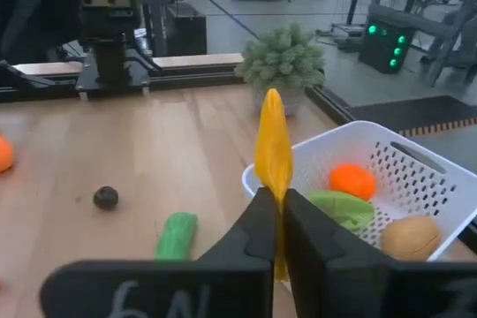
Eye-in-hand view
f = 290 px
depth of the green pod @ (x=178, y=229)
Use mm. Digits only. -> 273
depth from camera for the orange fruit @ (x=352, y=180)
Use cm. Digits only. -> 32.1
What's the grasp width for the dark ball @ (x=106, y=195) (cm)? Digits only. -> 2.4
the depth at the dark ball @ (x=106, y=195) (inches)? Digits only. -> 12.3
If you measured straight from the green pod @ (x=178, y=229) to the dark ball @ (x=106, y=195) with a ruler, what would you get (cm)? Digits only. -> 10.1
